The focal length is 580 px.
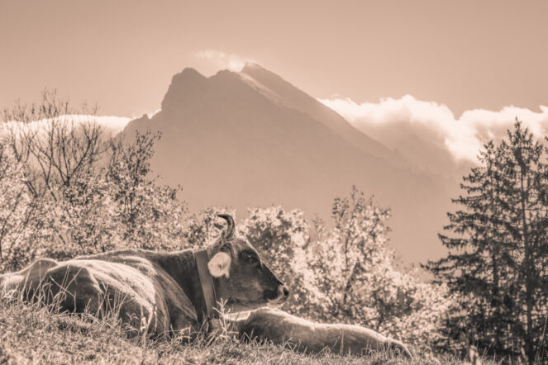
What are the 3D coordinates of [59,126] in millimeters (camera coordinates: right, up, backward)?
(-17923, 4637, -48451)

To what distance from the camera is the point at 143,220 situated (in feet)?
104

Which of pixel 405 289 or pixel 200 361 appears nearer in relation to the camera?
pixel 200 361

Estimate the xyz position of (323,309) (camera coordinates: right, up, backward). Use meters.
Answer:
(3.66, -9.39, -42.58)

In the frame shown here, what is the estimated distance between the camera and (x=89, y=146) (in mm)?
48783

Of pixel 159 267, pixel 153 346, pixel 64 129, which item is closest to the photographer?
pixel 153 346

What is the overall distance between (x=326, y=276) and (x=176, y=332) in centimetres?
3651

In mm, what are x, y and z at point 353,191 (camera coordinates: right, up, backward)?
(7180, -801, -52496)

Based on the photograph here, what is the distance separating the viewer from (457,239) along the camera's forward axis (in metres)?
42.4

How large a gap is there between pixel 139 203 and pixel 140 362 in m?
29.8

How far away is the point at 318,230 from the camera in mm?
52589

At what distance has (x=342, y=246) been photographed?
4700cm

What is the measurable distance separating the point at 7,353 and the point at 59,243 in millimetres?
26176

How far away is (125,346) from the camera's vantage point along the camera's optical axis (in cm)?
531

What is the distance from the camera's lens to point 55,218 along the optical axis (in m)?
28.9

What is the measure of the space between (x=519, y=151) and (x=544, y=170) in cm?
329

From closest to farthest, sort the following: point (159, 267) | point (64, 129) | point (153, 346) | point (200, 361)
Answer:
point (200, 361) < point (153, 346) < point (159, 267) < point (64, 129)

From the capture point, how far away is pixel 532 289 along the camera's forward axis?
113ft

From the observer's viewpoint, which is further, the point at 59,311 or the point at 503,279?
the point at 503,279

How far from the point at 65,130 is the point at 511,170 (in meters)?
35.3

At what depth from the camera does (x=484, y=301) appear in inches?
1461

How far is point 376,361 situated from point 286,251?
1950 inches

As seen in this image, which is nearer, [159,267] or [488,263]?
[159,267]
